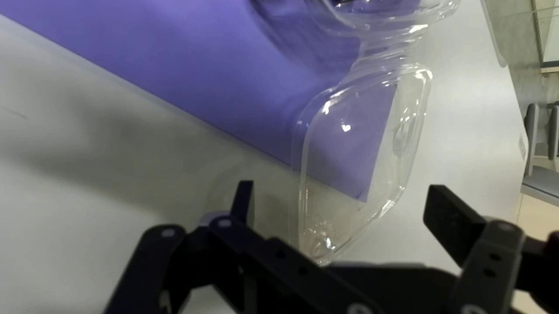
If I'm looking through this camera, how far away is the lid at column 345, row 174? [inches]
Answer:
approximately 10.3 inches
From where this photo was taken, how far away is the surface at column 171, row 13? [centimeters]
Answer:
approximately 15.3 centimeters
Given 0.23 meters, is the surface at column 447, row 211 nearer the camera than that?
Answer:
yes
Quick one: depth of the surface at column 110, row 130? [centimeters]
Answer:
approximately 14.0 centimeters
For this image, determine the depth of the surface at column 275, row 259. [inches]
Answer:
approximately 3.5 inches
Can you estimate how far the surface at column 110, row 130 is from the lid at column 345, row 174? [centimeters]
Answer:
approximately 17.7 centimeters
